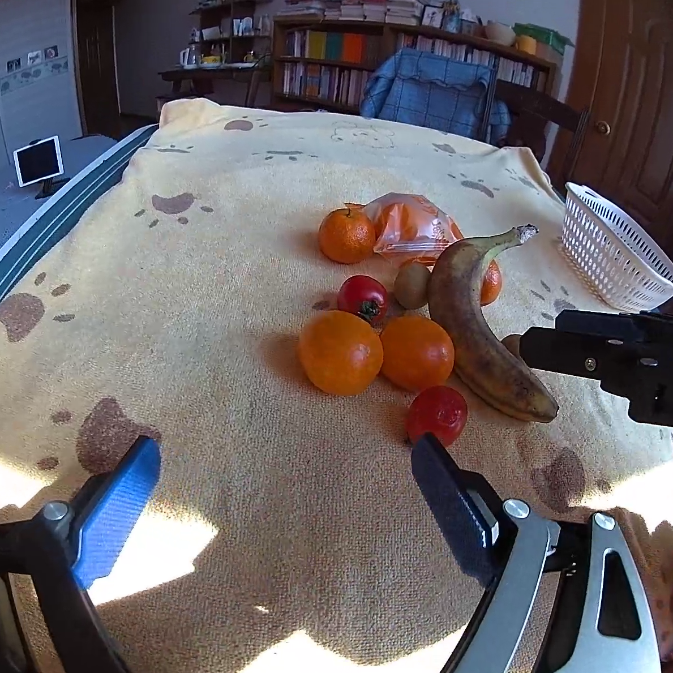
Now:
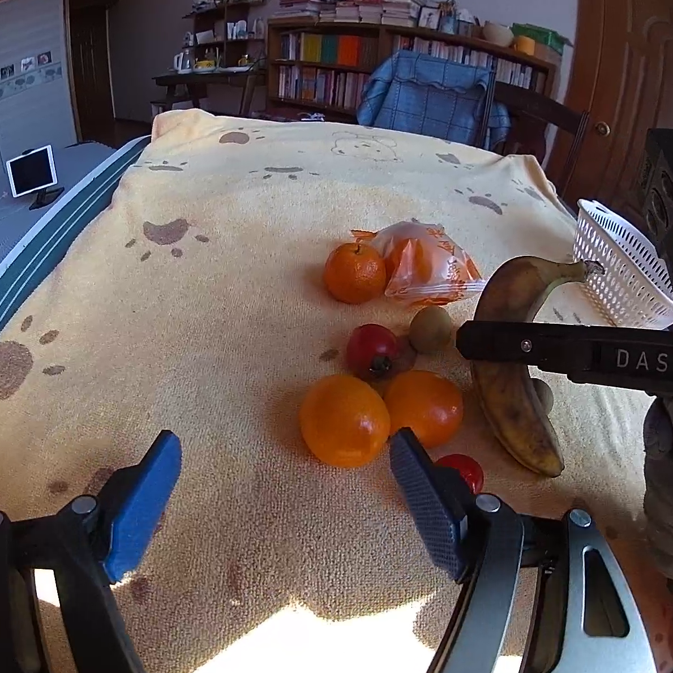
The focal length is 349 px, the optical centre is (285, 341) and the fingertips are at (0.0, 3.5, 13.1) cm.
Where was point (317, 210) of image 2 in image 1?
[315, 187]
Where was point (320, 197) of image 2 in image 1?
[317, 176]
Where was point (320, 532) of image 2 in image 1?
[309, 457]
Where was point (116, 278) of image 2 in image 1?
[125, 241]
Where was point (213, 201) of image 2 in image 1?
[218, 178]
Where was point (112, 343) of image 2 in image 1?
[120, 293]
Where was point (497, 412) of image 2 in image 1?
[468, 365]
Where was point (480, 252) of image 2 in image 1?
[469, 227]
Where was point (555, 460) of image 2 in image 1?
[544, 399]
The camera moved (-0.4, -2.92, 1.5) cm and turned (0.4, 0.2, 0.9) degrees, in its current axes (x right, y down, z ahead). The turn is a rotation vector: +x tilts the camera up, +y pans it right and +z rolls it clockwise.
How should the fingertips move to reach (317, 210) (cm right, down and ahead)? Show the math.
In image 1: (315, 187)
Lens distortion: too large to triangulate
Depth by eye ≈ 29.8 cm
Right of the camera ≈ 2.9 cm
Down from the camera ≈ -11.8 cm
From the fingertips = (right, down, depth) - fingertips = (2.9, -11.8, 29.8) - (0.0, 3.5, 13.1) = (2.9, -15.3, 16.7) cm
Between the fingers? no
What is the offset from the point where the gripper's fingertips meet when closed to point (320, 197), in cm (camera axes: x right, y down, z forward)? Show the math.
In image 1: (317, 176)
Lens distortion: too large to triangulate
Depth by eye ≈ 31.0 cm
Right of the camera ≈ 3.2 cm
Down from the camera ≈ -13.6 cm
From the fingertips = (right, down, depth) - fingertips = (3.2, -13.6, 31.0) - (0.0, 3.5, 13.1) = (3.2, -17.1, 17.9) cm
Between the fingers? no
